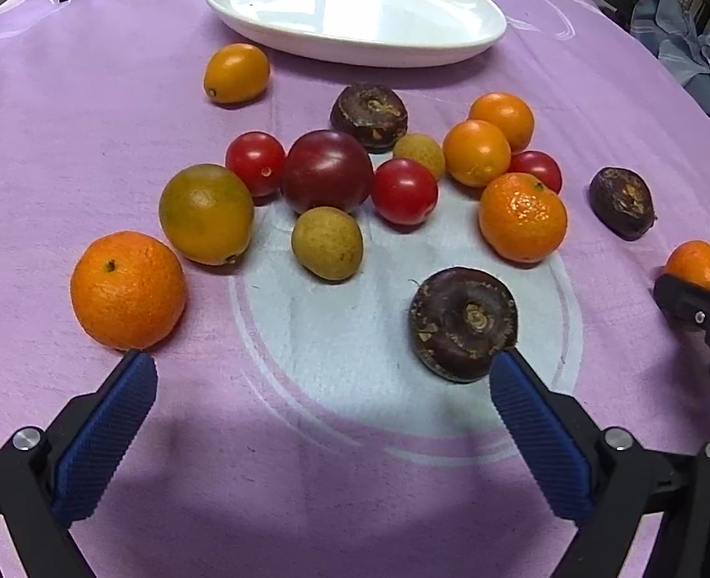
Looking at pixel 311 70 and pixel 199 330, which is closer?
pixel 199 330

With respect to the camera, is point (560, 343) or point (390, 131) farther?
point (390, 131)

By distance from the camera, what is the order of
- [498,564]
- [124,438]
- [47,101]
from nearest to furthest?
[124,438] → [498,564] → [47,101]

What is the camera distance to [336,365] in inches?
5.82

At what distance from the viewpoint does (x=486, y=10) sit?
11.59 inches

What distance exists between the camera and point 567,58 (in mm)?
316

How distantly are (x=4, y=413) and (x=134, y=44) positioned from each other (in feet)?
0.928

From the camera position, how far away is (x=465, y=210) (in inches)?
7.77

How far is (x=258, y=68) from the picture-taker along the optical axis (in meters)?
0.204

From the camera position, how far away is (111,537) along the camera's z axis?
103 millimetres

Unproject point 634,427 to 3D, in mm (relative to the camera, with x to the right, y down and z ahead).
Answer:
(127, 66, 146)

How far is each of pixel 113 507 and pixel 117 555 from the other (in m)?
0.018

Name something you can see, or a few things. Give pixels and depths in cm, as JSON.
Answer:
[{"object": "white plate", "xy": [355, 6], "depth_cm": 31.0}]

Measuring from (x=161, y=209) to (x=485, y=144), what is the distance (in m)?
0.150

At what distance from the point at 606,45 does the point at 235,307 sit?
50.2cm

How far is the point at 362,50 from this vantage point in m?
0.213

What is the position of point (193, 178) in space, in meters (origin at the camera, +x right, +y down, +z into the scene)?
(-0.061, -0.041, 0.142)

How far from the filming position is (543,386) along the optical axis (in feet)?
0.304
